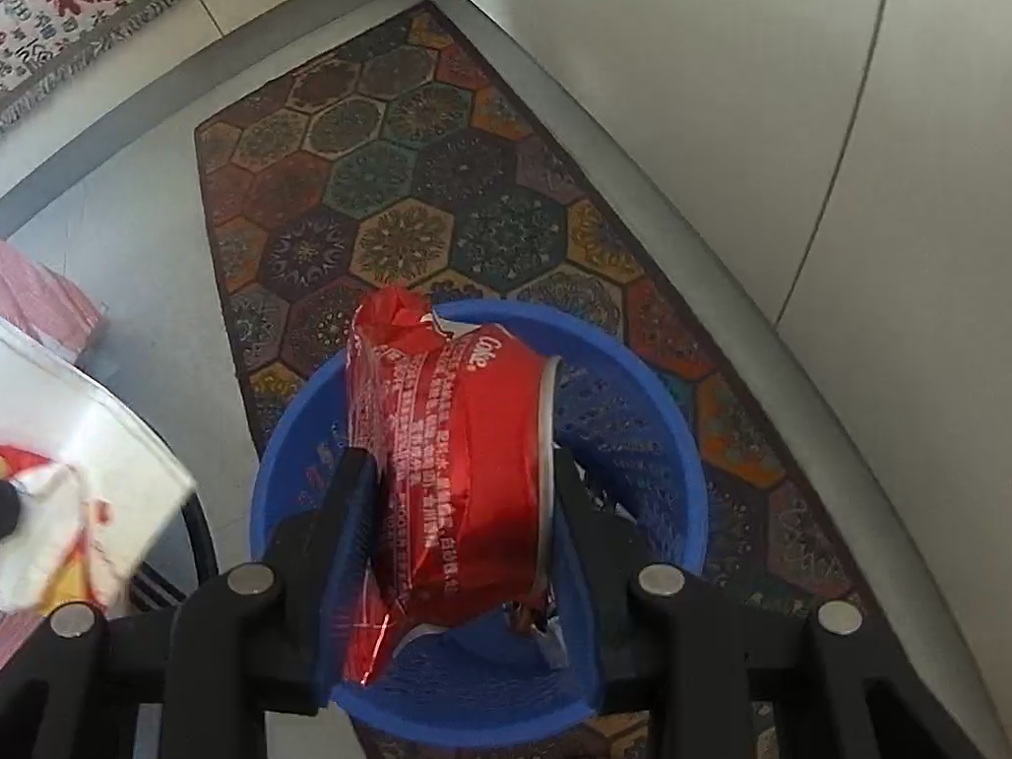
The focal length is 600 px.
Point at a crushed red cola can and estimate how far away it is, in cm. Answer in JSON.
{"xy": [450, 407], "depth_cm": 10.3}
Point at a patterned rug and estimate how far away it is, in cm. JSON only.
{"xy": [384, 162], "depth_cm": 75.0}
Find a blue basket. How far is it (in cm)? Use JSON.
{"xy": [439, 696], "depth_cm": 31.5}
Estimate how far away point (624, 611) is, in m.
0.070
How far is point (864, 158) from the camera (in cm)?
24.0
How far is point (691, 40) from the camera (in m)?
0.335
